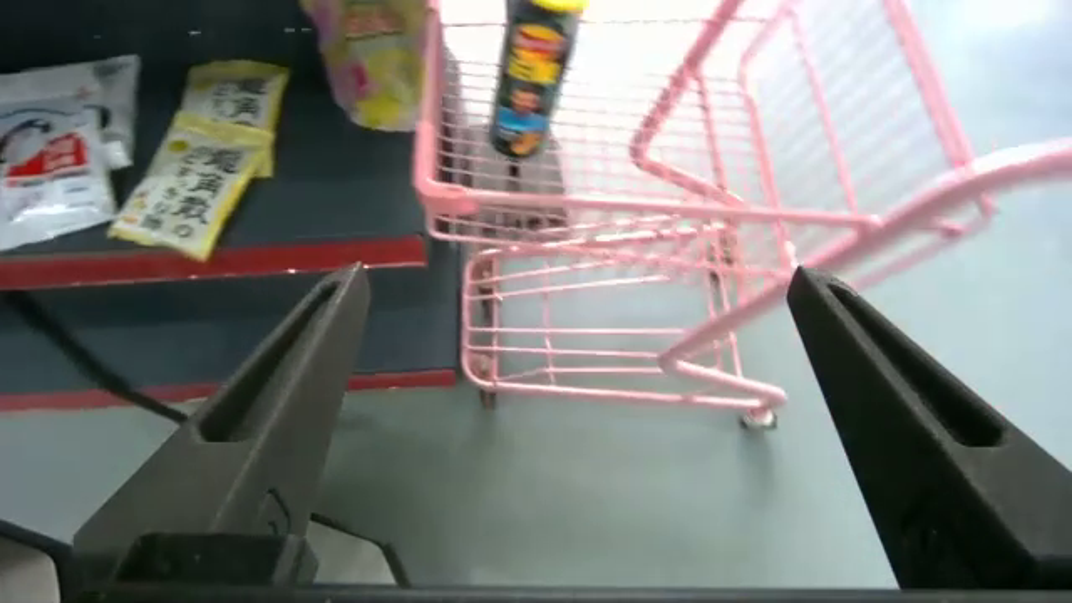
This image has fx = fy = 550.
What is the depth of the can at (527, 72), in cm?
51.6
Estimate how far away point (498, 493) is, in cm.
107.4
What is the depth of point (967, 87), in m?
1.58
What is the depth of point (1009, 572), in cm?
6.2
